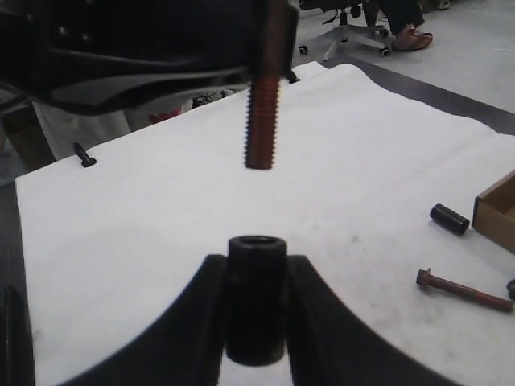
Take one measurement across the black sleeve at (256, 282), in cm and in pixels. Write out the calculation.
Actual span ≈ 3.5 cm
Opposite edges: (255, 366), (257, 236)
Span in pixels = √((257 - 255)² + (366 - 236)²) = 130 px
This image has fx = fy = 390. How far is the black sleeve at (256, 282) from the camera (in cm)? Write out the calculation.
Distance from the camera = focal length · actual span / span in pixels = 390 · 3.5 / 130 = 10.5 cm
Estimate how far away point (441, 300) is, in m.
0.349
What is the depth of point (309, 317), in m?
0.083
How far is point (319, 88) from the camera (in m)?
0.711
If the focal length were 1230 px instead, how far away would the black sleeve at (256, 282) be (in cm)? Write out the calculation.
Distance from the camera = focal length · actual span / span in pixels = 1230 · 3.5 / 130 = 33.1 cm
